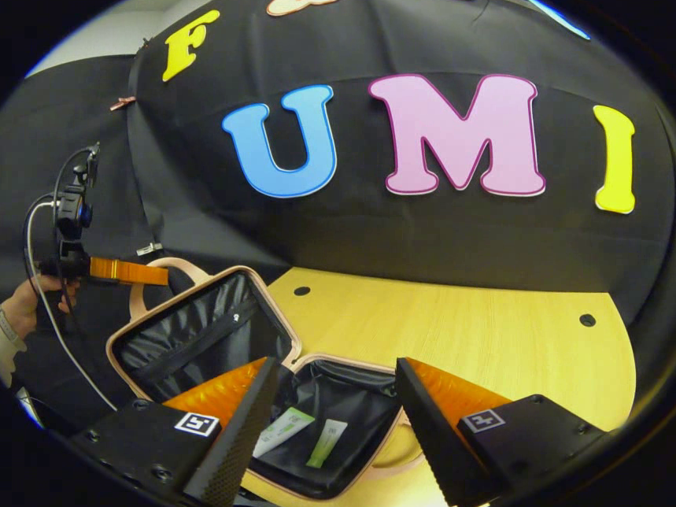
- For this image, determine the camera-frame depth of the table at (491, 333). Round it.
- 0.49 meters.
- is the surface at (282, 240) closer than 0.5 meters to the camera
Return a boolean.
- False
